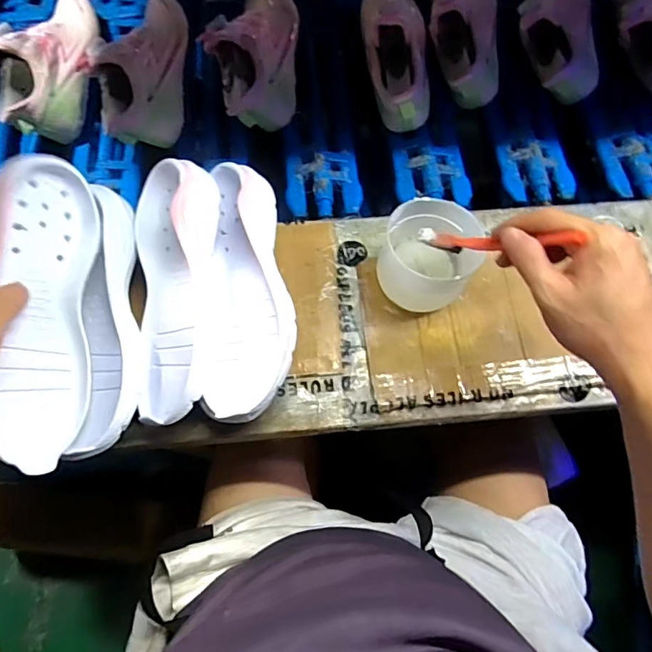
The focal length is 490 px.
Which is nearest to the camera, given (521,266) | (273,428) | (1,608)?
(521,266)

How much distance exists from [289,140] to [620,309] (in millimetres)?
472

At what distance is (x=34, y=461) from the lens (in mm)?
397

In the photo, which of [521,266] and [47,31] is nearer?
[521,266]

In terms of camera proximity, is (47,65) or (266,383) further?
(47,65)

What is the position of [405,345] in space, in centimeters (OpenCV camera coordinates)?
(8.3, 1.9, 51.0)

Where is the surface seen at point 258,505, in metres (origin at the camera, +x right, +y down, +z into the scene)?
(-0.077, 0.207, 0.574)

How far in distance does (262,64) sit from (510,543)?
643 millimetres

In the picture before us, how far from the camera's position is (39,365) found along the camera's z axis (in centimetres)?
41.1

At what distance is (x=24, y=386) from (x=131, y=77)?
0.403 metres

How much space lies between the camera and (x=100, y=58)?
59.0 centimetres

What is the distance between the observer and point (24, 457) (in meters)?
0.393

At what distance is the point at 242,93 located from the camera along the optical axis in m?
0.590

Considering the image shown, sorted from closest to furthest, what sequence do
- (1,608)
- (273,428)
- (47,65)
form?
(273,428) → (47,65) → (1,608)

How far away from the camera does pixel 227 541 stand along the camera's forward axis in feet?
1.682

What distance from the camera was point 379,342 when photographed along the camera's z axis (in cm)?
51.0

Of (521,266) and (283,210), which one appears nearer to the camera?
(521,266)

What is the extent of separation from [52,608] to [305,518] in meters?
0.859

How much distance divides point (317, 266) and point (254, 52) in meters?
0.302

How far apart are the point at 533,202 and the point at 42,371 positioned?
572 mm

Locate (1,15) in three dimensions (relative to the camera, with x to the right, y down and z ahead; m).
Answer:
(-0.473, -0.453, 0.702)

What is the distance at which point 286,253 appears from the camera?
534 millimetres

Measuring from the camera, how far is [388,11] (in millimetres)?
580
